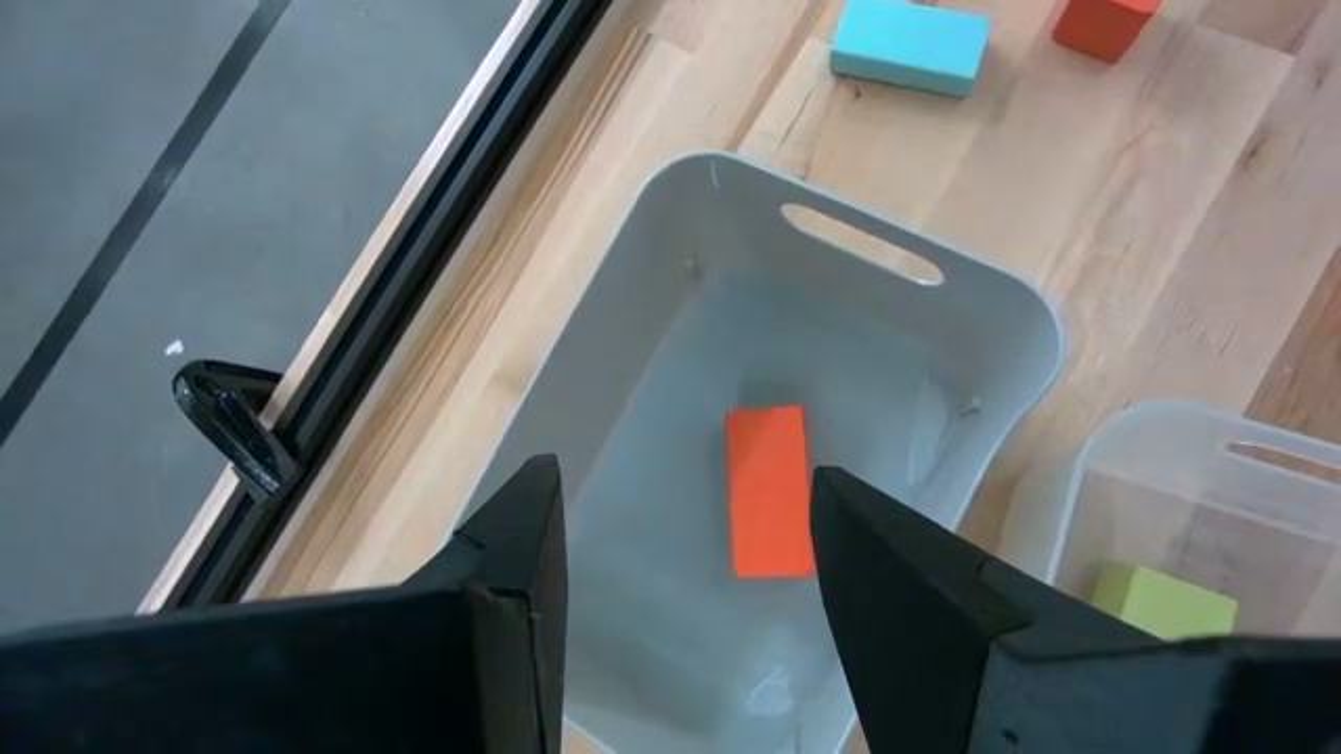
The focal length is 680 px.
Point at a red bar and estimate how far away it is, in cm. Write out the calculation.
Position in the image: (770, 489)
Edges: (764, 406), (772, 576)
Size in pixels = √((772 - 764)² + (576 - 406)²) = 170 px
True size ≈ 6.1 cm
Depth = focal length × true size / size in pixels = 680 × 6.1 / 170 = 24.4 cm
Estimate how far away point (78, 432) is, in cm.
147.2
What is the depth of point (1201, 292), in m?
0.257
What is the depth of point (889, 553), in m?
0.077
